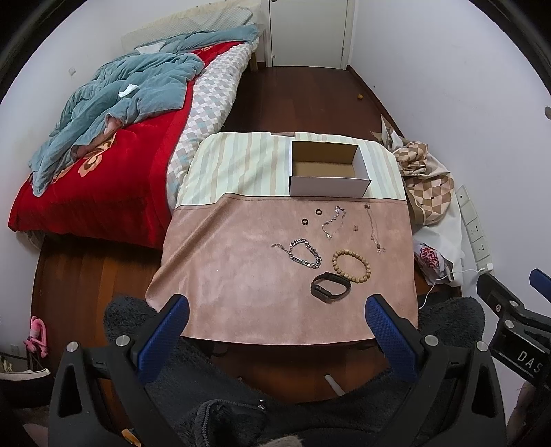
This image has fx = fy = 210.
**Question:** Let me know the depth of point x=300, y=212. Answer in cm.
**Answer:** 47 centimeters

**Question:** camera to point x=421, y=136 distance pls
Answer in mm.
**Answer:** 954 millimeters

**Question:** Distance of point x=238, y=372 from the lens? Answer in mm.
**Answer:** 681 millimeters

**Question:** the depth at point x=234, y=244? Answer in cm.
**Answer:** 44 centimeters

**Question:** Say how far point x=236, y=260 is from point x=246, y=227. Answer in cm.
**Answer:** 8 centimeters

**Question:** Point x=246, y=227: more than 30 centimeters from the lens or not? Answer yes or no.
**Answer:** yes

